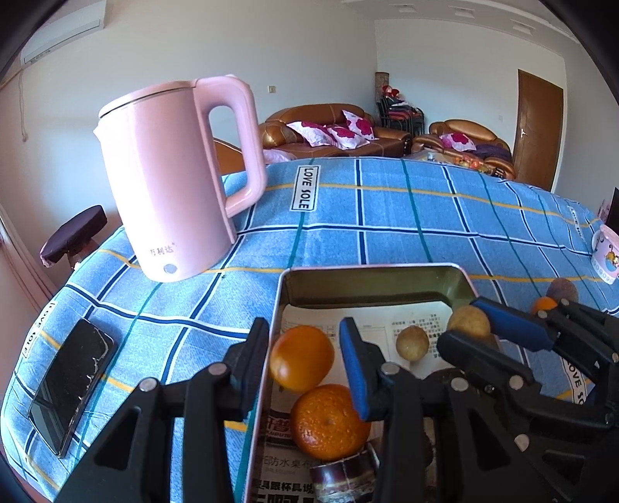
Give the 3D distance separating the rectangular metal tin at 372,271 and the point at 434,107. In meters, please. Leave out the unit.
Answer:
4.367
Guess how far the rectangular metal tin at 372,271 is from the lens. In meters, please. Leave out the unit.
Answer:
0.179
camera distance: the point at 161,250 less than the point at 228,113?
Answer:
Yes
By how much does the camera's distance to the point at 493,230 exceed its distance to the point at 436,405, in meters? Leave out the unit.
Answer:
0.198
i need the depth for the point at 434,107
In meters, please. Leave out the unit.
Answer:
2.880
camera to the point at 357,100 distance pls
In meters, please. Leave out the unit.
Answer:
3.055
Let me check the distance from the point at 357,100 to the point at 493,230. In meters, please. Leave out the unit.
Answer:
3.849
